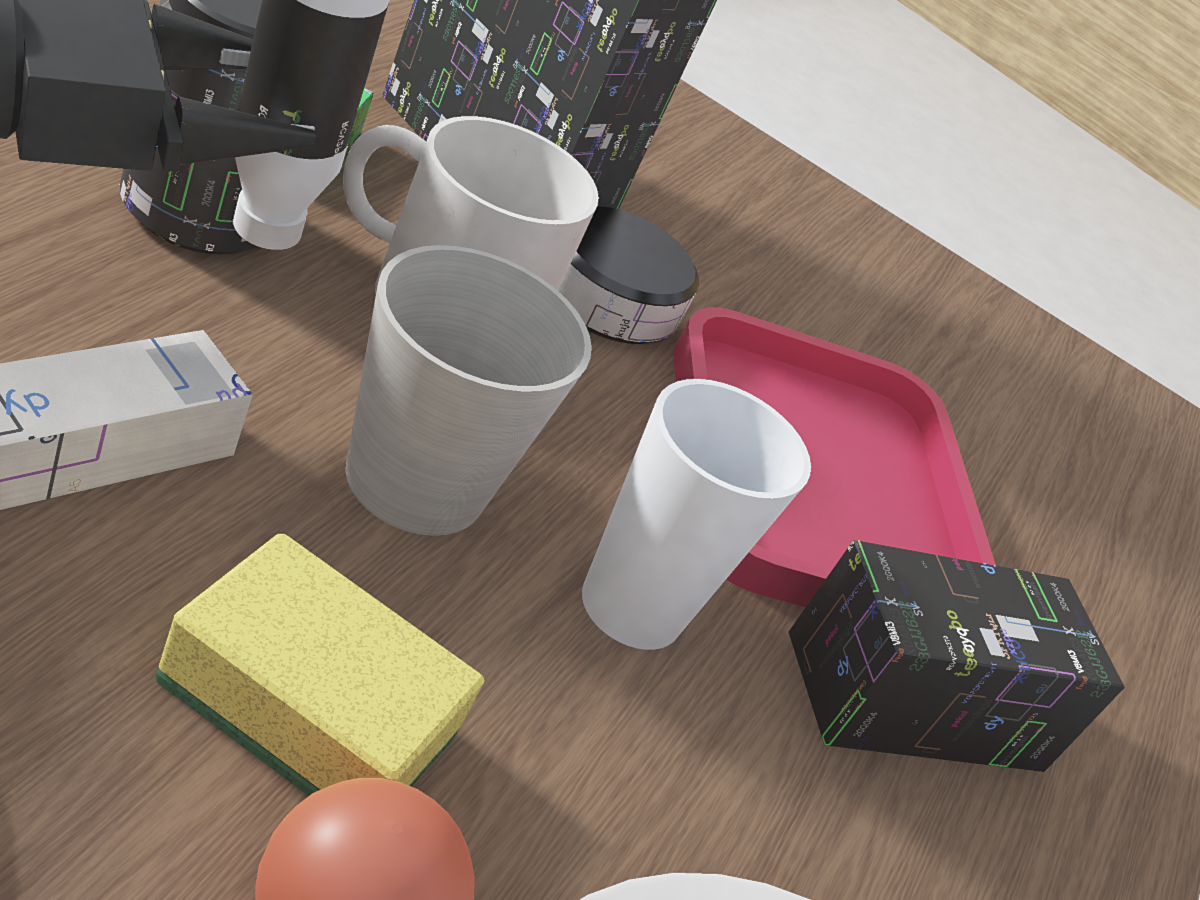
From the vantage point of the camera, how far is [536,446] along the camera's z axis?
699 millimetres

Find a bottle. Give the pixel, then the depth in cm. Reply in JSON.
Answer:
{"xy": [307, 89], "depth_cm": 57.7}

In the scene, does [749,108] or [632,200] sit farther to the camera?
[749,108]

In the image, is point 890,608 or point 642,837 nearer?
point 642,837

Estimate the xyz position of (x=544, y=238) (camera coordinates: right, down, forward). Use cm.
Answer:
(-2.6, -9.9, 68.5)

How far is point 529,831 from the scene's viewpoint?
53.4 cm

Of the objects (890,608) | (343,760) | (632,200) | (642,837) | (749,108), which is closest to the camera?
(343,760)

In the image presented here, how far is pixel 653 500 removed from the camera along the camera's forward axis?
575mm

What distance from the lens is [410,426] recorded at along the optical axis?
1.905ft

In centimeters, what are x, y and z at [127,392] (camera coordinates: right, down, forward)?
(-18.3, -2.2, 56.7)

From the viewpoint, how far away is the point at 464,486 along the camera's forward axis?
23.77 inches

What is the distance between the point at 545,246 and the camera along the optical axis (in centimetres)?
68.9

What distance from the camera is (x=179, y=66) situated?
0.605 m

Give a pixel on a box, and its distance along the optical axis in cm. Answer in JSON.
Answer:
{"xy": [950, 659], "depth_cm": 59.7}

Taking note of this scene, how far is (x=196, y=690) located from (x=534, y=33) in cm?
42.4

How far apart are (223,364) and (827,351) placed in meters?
0.367

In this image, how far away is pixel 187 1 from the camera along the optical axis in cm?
63.5

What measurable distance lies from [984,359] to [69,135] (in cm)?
59.8

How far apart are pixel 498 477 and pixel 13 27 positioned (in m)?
0.250
